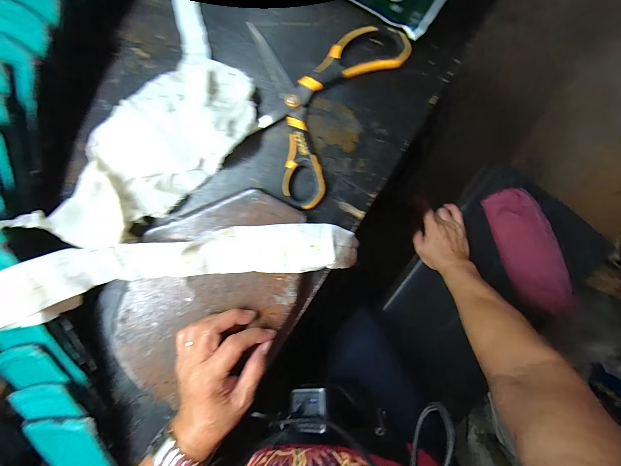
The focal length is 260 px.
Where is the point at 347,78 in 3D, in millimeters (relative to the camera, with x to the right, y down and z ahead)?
(38, -157, 269)

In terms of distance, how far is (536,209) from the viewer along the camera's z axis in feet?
1.402

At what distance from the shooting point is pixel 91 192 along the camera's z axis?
28.4 centimetres

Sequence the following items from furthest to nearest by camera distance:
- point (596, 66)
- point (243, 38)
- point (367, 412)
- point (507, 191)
point (596, 66), point (507, 191), point (367, 412), point (243, 38)

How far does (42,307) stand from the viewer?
26.7 cm

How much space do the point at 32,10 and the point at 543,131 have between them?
141.4cm

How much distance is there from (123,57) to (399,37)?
28.2 centimetres

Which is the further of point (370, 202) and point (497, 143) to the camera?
point (497, 143)

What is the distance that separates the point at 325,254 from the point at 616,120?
1.455 meters

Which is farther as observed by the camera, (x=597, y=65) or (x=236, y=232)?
(x=597, y=65)

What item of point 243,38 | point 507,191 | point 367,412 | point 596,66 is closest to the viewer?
point 243,38

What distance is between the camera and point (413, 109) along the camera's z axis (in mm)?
273

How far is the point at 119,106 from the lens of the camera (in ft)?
0.854

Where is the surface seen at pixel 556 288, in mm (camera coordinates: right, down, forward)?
(414, 94, 445)

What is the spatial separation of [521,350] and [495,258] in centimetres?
23.3

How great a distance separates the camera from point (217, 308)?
0.958 feet

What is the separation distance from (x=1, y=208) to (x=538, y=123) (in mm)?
1490

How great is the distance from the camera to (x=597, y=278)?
854 millimetres

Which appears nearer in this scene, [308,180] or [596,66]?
[308,180]

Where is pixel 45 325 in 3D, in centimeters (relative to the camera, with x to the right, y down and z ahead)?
(-28.0, 9.8, 27.9)

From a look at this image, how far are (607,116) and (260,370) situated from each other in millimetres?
1545

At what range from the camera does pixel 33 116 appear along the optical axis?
249mm

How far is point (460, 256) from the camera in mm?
474
